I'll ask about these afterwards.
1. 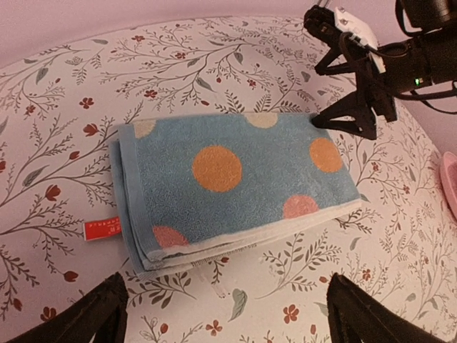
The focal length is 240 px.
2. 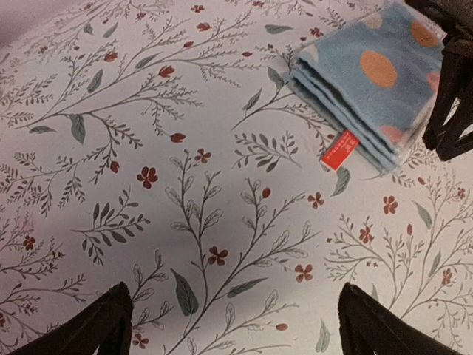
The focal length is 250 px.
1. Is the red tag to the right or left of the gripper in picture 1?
left
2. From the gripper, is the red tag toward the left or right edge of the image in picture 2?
right
